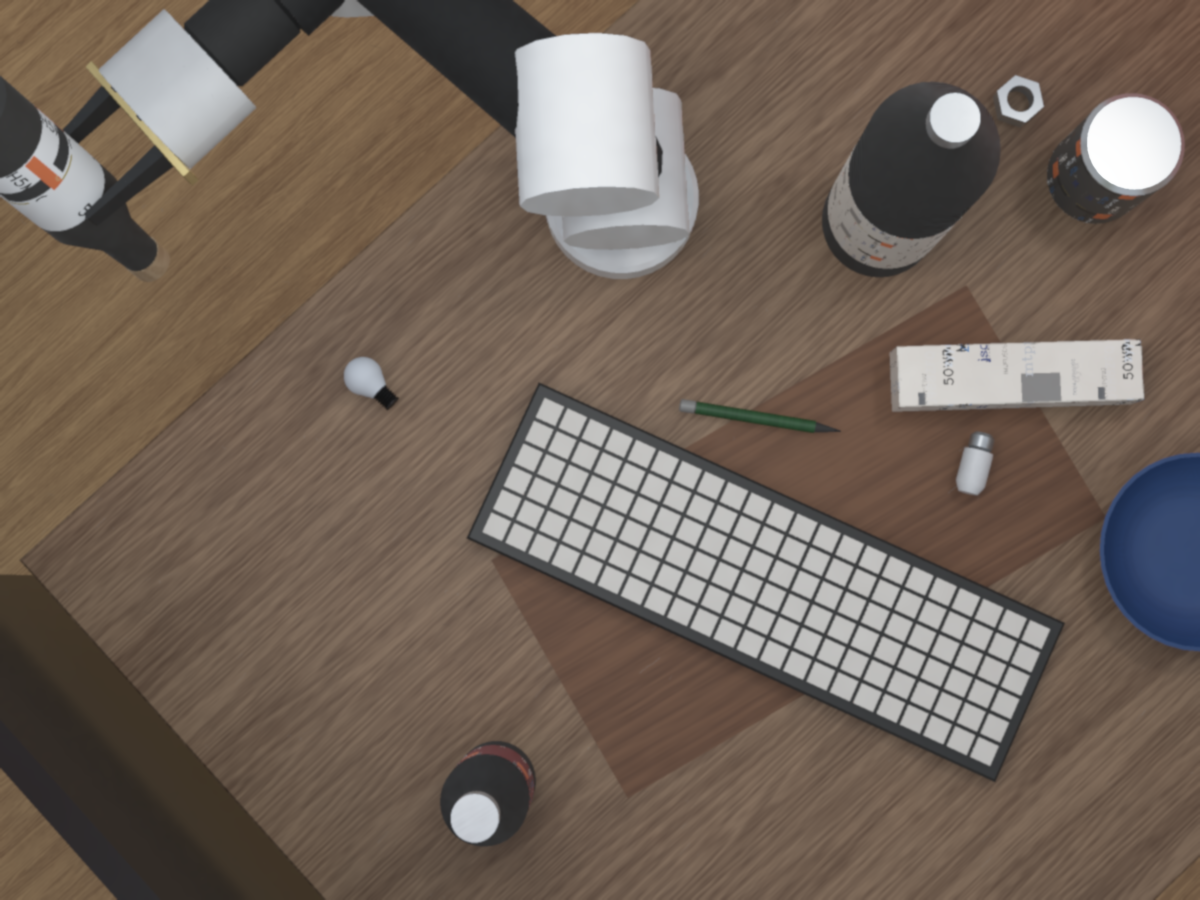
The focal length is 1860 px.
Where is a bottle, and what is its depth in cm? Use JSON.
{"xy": [66, 188], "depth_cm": 123.4}
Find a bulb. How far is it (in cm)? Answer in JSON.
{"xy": [368, 381], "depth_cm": 139.3}
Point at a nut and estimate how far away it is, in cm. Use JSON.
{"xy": [1028, 91], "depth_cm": 142.4}
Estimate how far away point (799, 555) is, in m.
1.392
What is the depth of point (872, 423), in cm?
141.6
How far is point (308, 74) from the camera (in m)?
2.313
